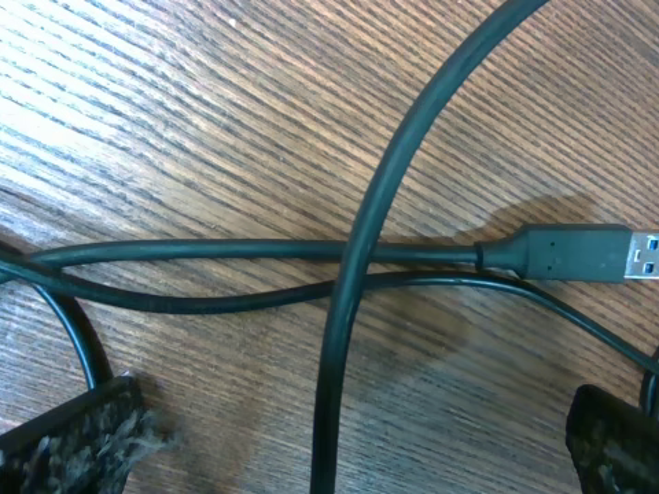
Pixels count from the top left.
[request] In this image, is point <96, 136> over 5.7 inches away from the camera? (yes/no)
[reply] No.
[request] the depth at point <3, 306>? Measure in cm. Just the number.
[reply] 9.5
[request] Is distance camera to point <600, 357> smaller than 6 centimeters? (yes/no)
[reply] No.
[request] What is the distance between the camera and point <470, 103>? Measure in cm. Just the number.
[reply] 10.7
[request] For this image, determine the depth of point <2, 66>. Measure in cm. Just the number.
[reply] 8.9
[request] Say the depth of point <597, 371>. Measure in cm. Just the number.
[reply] 12.5
